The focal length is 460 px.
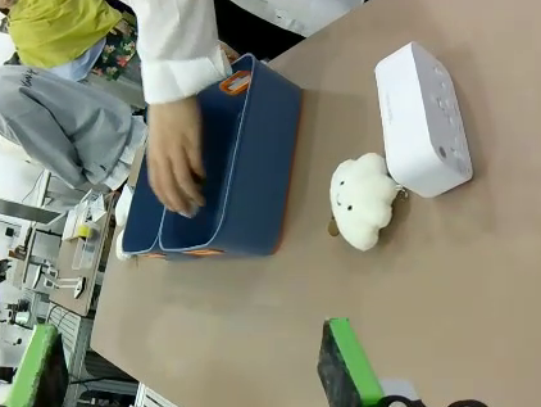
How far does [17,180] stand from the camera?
477.8 centimetres

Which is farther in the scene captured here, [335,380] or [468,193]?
[468,193]

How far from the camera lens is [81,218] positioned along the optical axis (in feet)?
7.755

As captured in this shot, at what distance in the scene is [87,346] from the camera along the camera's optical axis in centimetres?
200.7

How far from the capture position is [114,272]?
1.157 m

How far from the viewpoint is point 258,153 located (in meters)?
0.591

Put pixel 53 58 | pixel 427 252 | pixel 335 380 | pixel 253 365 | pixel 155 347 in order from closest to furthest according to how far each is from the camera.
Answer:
pixel 335 380 → pixel 427 252 → pixel 253 365 → pixel 155 347 → pixel 53 58

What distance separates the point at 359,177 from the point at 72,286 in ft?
6.896

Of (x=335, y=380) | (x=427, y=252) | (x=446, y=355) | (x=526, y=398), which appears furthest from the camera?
(x=427, y=252)

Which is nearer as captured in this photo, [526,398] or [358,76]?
[526,398]

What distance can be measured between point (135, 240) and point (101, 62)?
5.172 ft

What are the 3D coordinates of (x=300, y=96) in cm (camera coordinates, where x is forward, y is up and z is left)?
(65.8, 15.3, -4.5)

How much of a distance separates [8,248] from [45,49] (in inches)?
121.65

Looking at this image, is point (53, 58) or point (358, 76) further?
point (53, 58)

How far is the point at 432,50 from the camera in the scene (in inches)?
18.82

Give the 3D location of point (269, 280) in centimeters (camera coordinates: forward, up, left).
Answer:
(60.3, -10.0, 0.0)

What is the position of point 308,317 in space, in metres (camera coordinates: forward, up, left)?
(0.522, -0.130, -0.044)

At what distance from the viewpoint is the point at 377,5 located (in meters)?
0.579

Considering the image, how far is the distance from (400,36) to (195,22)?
25.1 cm

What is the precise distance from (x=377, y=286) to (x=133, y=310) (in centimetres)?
68.1

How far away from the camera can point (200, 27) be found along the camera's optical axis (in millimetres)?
543

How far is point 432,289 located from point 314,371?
0.545ft

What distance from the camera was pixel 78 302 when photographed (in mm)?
2081
